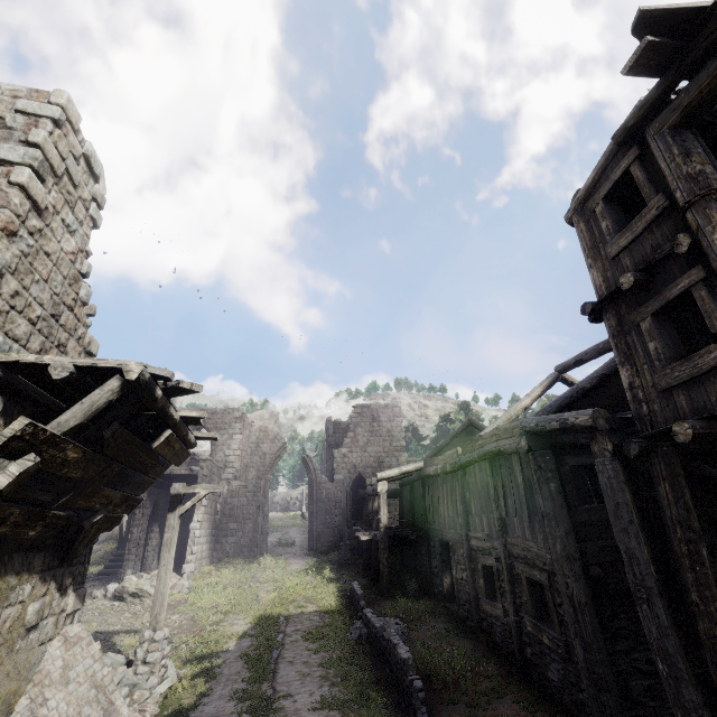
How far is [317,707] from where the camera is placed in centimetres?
747

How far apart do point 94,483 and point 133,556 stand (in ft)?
57.2

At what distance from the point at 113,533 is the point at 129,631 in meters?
45.4

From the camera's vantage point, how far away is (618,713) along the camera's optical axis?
251 inches

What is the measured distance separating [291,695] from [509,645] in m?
5.63

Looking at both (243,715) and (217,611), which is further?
(217,611)

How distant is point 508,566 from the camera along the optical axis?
9633 millimetres

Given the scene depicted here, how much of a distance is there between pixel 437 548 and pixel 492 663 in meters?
5.66

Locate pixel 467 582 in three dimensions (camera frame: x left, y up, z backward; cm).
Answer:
(-368, -753, -1209)

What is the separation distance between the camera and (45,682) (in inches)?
258

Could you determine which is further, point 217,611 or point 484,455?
point 217,611

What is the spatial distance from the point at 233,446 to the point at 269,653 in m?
18.5

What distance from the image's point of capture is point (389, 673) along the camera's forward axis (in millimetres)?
9008

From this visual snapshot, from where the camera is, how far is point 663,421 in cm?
603

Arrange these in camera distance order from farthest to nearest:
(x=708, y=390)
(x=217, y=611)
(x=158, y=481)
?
(x=158, y=481) → (x=217, y=611) → (x=708, y=390)

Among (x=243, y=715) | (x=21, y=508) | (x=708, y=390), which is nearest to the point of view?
(x=21, y=508)

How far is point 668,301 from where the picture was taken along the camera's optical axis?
606 cm

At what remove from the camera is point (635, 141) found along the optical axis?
6883 mm

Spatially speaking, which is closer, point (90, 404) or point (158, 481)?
point (90, 404)

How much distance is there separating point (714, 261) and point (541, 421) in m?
4.36

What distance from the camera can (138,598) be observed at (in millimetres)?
16031

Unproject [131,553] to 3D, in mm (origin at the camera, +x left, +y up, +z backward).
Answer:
(12330, -10625, -19484)

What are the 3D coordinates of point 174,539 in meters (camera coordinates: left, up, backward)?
(5.16, -5.07, -10.04)
